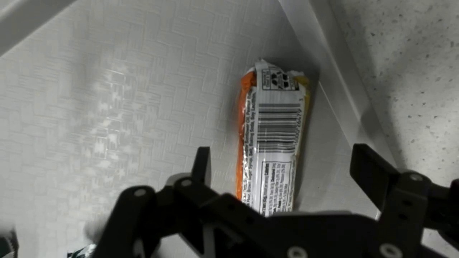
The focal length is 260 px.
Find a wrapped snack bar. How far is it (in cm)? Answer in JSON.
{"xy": [274, 143], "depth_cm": 16.2}
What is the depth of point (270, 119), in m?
0.157
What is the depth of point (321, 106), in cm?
18.3
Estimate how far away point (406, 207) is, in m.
0.087
